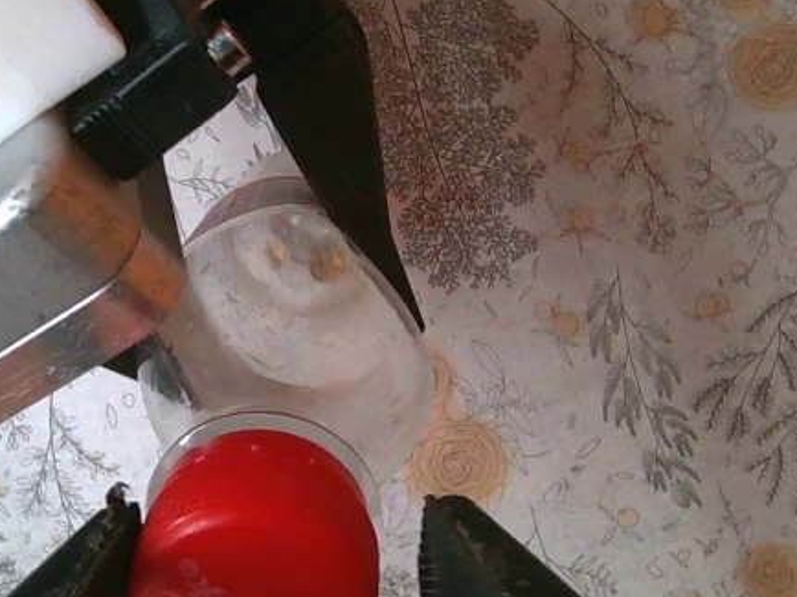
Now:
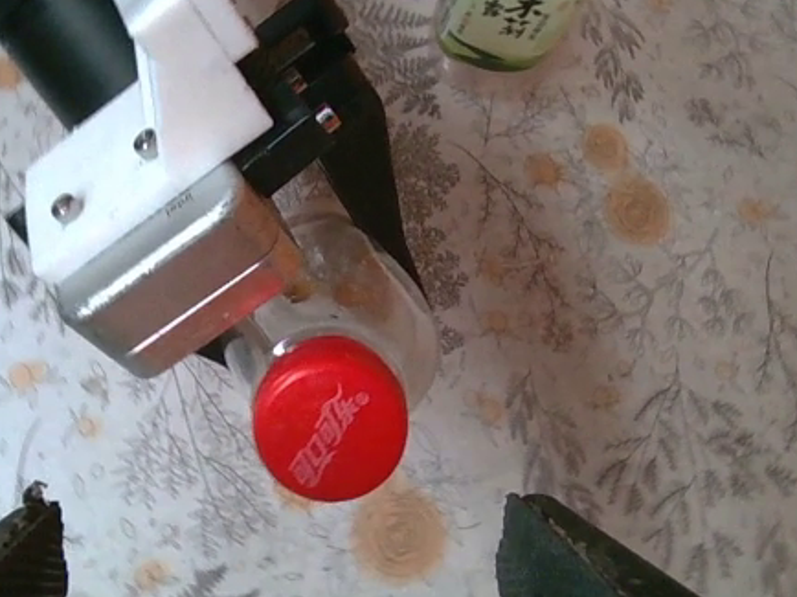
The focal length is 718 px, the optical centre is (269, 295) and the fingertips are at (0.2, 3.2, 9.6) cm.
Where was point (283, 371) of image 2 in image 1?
[171, 509]
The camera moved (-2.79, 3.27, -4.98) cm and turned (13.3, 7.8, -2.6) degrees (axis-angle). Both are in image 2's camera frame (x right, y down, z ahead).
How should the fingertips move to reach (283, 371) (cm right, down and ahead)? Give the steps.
In image 1: (171, 509)
Lens distortion: small
Corrected for the turn = (171, 509) rotated by (-13.3, -7.8, 2.6) degrees = (37, 711)
Disparity in y = 711 - 371 = 340 px
Pixels from centre = 711 - 295 = 416 px
Depth = (focal length * move down - pixels from centre * move ahead) / disparity = (718 * 3.27 - 416 * (-4.98)) / 340 = (2347.86 - (-2071.68)) / 340 = 4419.54 / 340 = 13.0 cm
Right of the camera = (x - centre x) * depth / focal length = (283 - 269) * 13.0 / 718 = 0.3 cm
Down from the camera = (y - centre y) * depth / focal length = (371 - 295) * 13.0 / 718 = 1.4 cm
Offset = (right, down, depth) - fingertips = (0.3, 1.4, 13.0) - (0.2, 3.2, 9.6) = (0.1, -1.8, 3.4) cm
Between the fingers? no
